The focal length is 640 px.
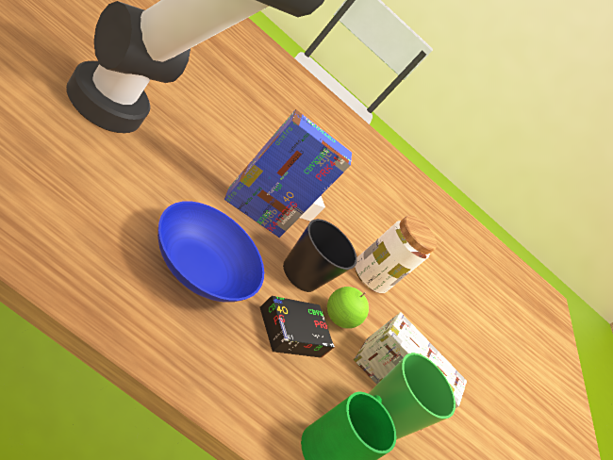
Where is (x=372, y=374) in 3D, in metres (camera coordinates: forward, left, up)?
(0.883, -0.091, -0.201)

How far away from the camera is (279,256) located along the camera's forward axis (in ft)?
3.058

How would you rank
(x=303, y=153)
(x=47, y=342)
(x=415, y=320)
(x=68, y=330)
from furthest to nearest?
1. (x=47, y=342)
2. (x=415, y=320)
3. (x=303, y=153)
4. (x=68, y=330)

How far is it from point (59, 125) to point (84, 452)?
101.6cm

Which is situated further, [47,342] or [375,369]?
[47,342]

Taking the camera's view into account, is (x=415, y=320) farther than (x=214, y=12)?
Yes

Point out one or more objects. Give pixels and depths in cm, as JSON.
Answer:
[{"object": "cup", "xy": [311, 262], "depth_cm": 87.4}, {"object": "bowl", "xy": [209, 252], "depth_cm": 83.1}, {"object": "mug", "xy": [341, 443], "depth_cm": 68.1}]

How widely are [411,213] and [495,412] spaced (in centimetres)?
45.3

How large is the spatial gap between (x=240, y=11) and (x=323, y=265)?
34.5 centimetres

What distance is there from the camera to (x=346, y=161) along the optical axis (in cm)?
87.6

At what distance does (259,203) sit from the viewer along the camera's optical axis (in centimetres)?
93.0

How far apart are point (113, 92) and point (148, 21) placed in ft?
0.392

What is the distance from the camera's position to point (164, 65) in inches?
32.57

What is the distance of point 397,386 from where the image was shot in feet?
2.505

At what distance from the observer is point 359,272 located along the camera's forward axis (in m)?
1.028

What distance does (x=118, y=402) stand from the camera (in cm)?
168.1

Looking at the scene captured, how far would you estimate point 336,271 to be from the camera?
2.879ft

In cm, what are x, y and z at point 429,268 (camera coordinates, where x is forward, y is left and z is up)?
(122.5, -23.7, -7.4)
